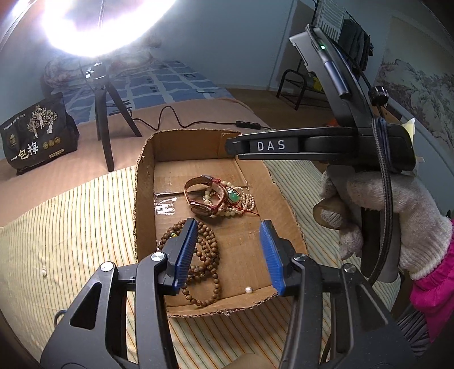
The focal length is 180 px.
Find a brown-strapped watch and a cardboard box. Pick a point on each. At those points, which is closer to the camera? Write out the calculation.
Brown-strapped watch: at (202, 209), depth ~ 22.9 cm
Cardboard box: at (175, 156), depth ~ 30.6 cm
Depths: 22.9 < 30.6
Answer: brown-strapped watch
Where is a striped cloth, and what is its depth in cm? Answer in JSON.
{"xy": [84, 227], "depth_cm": 18.9}
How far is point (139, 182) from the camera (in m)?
0.200
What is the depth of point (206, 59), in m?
1.376
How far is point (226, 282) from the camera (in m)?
0.183
